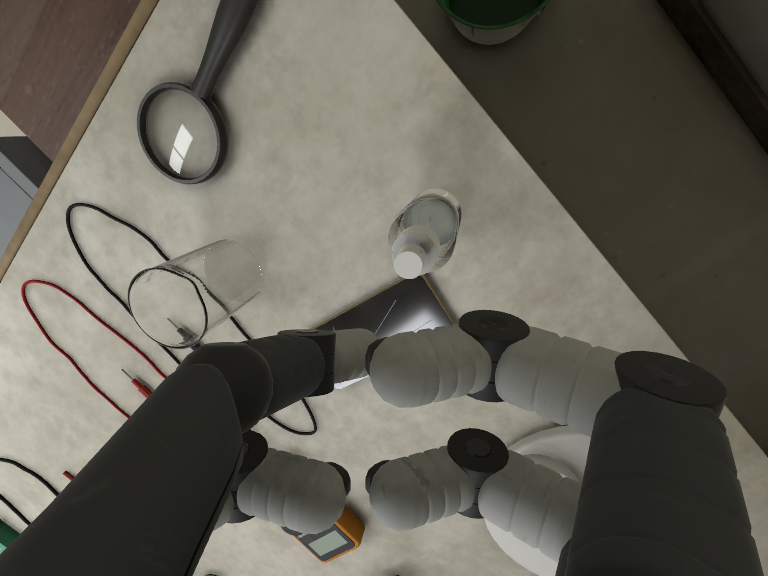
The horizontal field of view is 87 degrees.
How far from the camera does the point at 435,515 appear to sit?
0.099m

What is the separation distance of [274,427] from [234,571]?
29.5 centimetres

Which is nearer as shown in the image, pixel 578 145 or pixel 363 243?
pixel 363 243

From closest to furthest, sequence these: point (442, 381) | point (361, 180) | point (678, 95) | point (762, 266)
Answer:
point (442, 381) < point (361, 180) < point (678, 95) < point (762, 266)

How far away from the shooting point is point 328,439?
1.520 ft

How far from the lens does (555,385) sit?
0.080 meters

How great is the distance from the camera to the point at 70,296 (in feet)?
1.529

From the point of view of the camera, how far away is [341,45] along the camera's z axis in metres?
0.314

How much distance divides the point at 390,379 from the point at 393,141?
0.284 m

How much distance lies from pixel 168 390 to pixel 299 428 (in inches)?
16.97

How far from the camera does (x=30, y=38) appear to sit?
0.495 metres

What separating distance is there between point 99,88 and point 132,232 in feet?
0.439

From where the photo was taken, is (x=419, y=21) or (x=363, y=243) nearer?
(x=363, y=243)

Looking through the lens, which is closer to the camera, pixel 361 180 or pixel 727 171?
pixel 361 180

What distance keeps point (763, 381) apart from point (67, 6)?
1.554m

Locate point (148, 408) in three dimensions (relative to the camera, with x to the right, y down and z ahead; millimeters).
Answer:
(-36, 18, 62)

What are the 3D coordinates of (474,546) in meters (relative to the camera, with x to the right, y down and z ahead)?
(0.105, 0.301, 0.474)

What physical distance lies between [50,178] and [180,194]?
14.9 centimetres

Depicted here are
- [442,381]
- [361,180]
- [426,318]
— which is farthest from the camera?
[426,318]

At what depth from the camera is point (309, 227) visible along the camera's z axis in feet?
1.229

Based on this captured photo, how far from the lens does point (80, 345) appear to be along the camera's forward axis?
496 millimetres

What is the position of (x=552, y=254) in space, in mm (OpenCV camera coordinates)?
(139, -28, 336)

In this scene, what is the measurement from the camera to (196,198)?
38.9cm
